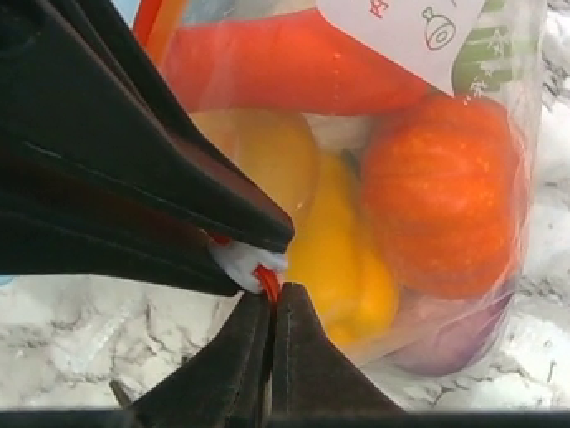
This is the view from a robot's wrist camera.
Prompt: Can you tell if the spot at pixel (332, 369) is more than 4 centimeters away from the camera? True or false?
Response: True

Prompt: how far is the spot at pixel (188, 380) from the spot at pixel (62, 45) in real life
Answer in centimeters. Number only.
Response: 4.7

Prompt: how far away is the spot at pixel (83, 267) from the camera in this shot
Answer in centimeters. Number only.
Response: 10.7

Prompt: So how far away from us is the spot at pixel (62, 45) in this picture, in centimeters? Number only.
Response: 8.0

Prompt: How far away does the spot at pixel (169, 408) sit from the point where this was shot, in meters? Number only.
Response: 0.080

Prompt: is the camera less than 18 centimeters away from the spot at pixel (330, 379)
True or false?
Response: True

